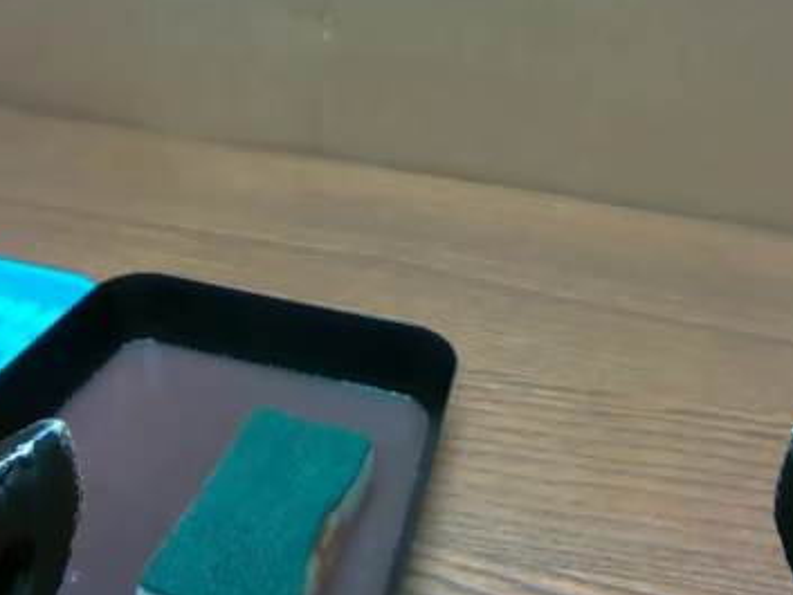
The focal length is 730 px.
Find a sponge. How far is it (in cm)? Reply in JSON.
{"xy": [243, 553], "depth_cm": 25.1}
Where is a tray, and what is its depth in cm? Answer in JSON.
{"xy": [174, 353], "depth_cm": 38.4}
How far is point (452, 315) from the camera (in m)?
0.449
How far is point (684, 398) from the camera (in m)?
0.399
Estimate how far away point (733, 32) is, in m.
0.557
